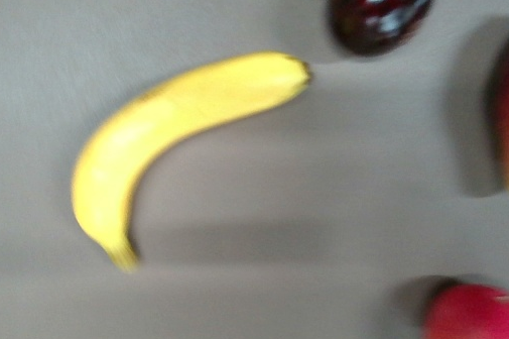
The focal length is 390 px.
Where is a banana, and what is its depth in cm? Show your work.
Pixel: (206, 97)
Edges: (85, 231), (254, 52)
Apparent size = sqrt((254 - 85)^2 + (231 - 52)^2) = 246 px
Physical size: about 16.0 cm
Distance from the camera = focal length * physical size / apparent size = 390 * 16.0 / 246 = 25.4 cm
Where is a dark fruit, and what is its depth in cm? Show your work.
Pixel: (374, 15)
Edges: (330, 18), (423, 18)
Apparent size = 423 - 330 = 93 px
Physical size: about 5.2 cm
Distance from the camera = focal length * physical size / apparent size = 390 * 5.2 / 93 = 21.8 cm
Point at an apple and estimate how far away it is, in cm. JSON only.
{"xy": [484, 331], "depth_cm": 26.5}
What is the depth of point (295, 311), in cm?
32.5
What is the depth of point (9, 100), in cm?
26.6
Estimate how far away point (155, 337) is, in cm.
33.0
